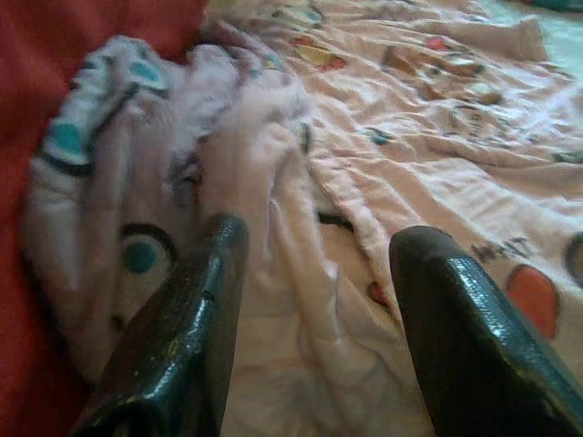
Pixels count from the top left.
the spot at (138,186) distance from viewpoint: 0.308 m
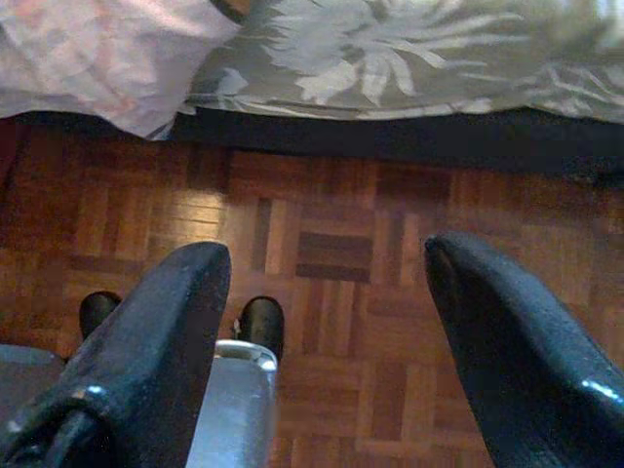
the spot at (346,227) distance from viewpoint: 0.679 m
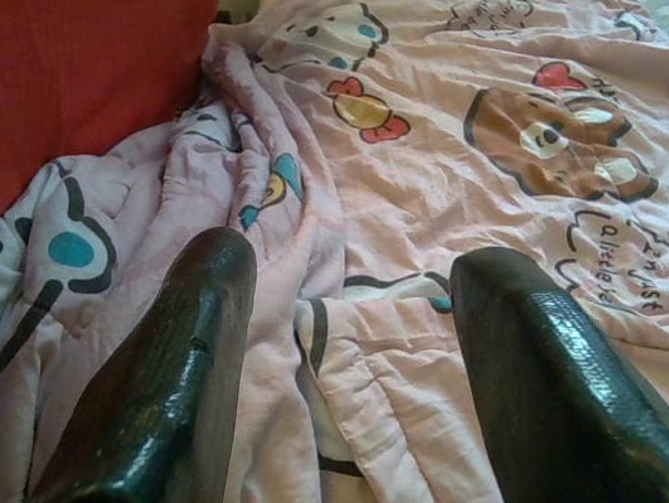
the spot at (570,385) distance from viewpoint: 0.062 m
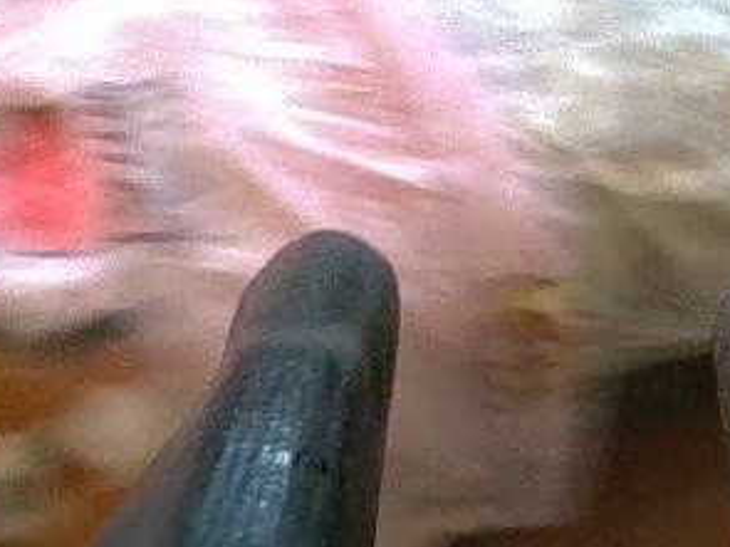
the spot at (159,1) distance from viewpoint: 0.470 m
